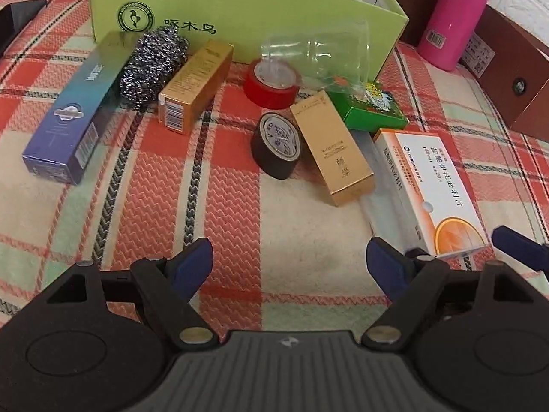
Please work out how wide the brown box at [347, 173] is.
2.9 cm
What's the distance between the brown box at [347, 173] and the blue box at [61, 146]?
17.8 cm
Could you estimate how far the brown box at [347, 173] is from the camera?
19.9 cm
